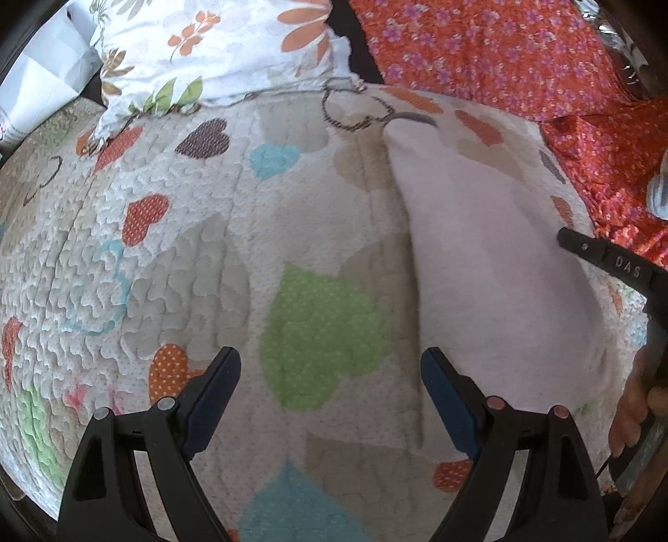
The point at (241,302) sits six inches from the camera.
The point at (288,441) sits five inches from the camera.
The point at (252,277) sits seven inches from the camera.
The point at (420,327) sits six inches from the camera.
The point at (413,297) sits seven inches from the camera.
The point at (431,459) sits five inches from the camera.
Seen from the camera, the point at (319,478) lies at a depth of five inches.
